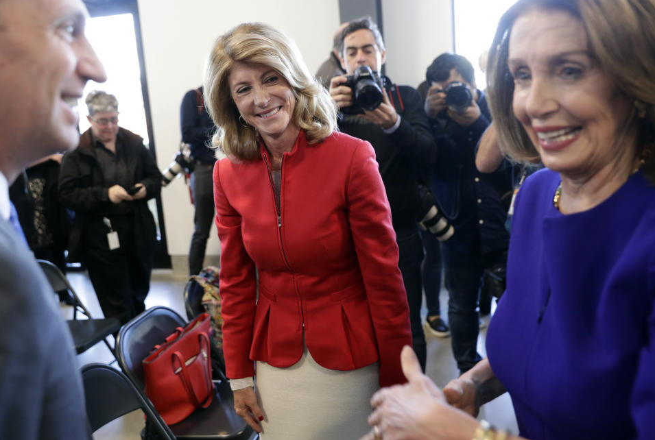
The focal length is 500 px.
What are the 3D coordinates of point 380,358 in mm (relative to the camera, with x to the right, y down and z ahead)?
(149, 386, 1401)

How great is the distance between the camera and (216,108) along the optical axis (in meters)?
1.49

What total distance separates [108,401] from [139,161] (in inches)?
81.2

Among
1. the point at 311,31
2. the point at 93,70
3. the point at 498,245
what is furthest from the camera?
the point at 311,31

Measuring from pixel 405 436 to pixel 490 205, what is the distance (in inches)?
63.4

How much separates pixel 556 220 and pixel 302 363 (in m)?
0.80

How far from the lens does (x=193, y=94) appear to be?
399 centimetres

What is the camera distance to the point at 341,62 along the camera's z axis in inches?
108

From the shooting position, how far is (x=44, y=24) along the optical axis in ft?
1.74

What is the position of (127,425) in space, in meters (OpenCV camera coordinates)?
(-1.04, 1.07, 2.64)

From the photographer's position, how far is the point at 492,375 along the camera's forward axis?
1047mm

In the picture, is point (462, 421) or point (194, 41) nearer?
point (462, 421)

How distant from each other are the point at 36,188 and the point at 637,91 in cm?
413

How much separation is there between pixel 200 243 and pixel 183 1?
226cm

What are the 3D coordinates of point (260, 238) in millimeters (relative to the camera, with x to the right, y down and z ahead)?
(-179, 48, 1347)

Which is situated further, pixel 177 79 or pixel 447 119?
pixel 177 79

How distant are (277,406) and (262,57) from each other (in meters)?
0.96

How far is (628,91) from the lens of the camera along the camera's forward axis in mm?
753

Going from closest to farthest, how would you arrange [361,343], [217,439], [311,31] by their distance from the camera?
[361,343] < [217,439] < [311,31]

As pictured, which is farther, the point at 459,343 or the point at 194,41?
the point at 194,41

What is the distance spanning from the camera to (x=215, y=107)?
4.87ft

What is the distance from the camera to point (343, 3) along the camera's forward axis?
4234 millimetres

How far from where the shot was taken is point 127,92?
513 cm
